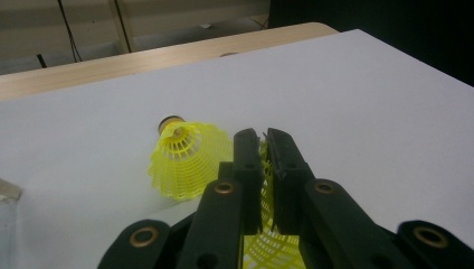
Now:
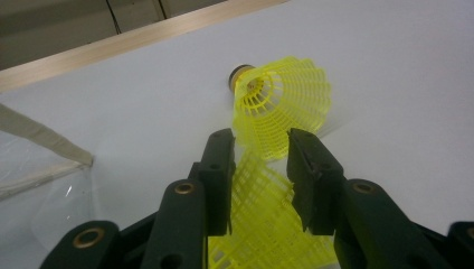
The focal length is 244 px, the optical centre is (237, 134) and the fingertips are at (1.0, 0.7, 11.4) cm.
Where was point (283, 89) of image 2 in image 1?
[202, 139]
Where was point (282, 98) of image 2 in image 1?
[201, 146]
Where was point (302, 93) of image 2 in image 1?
[215, 145]
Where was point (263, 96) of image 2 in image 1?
[187, 143]
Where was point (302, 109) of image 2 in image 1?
[215, 157]
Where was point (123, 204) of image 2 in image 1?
[47, 238]
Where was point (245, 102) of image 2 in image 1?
[170, 147]
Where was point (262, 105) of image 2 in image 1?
[185, 151]
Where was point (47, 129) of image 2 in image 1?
out of view
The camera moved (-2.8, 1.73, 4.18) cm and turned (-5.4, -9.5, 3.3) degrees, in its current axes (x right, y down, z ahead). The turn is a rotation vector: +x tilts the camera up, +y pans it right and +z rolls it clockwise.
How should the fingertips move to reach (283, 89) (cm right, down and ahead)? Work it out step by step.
Same point in image 1: (202, 139)
Lens distortion: small
Without the rotation = (202, 139) rotated by (5.4, 9.5, -3.3) degrees = (242, 117)
Disparity in x = 242 - 283 = -41 px
Pixels from centre = 242 - 237 = 5 px
Depth = (focal length * move right - pixels from centre * move ahead) / disparity = (244 * (-2.8) - 5 * 4.18) / (-41) = (-683.2 - 20.9) / (-41) = -704.1 / (-41) = 17.2 cm
Right of the camera = (x - centre x) * depth / focal length = (283 - 237) * 17.2 / 244 = 3.2 cm
Down from the camera = (y - centre y) * depth / focal length = (89 - 134) * 17.2 / 244 = -3.2 cm
Offset = (right, down, depth) - fingertips = (3.2, -3.2, 17.2) - (1.0, 0.7, 11.4) = (2.2, -3.9, 5.8) cm
If I closed now, would that point be between the fingertips? no
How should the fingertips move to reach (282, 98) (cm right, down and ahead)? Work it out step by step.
Same point in image 1: (201, 146)
Lens distortion: small
Without the rotation = (201, 146) rotated by (5.4, 9.5, -3.3) degrees = (242, 124)
Disparity in x = 242 - 282 = -40 px
Pixels from centre = 242 - 237 = 5 px
Depth = (focal length * move right - pixels from centre * move ahead) / disparity = (244 * (-2.8) - 5 * 4.18) / (-40) = (-683.2 - 20.9) / (-40) = -704.1 / (-40) = 17.6 cm
Right of the camera = (x - centre x) * depth / focal length = (282 - 237) * 17.6 / 244 = 3.2 cm
Down from the camera = (y - centre y) * depth / focal length = (98 - 134) * 17.6 / 244 = -2.6 cm
Offset = (right, down, depth) - fingertips = (3.2, -2.6, 17.6) - (1.0, 0.7, 11.4) = (2.2, -3.3, 6.2) cm
If I closed now, would that point be between the fingertips? no
